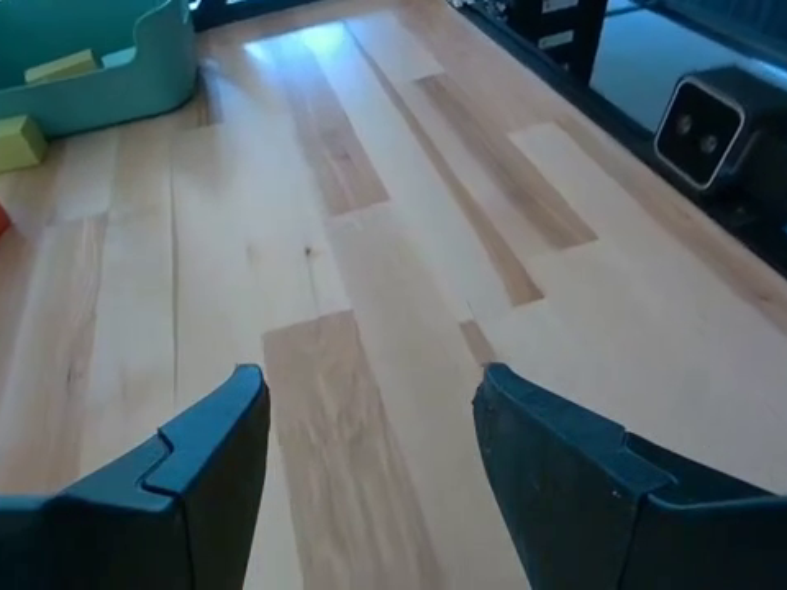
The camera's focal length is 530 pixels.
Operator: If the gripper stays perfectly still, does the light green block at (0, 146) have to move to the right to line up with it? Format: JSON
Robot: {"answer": true}
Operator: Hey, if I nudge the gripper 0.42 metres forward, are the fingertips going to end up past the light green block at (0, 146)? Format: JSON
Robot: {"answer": true}
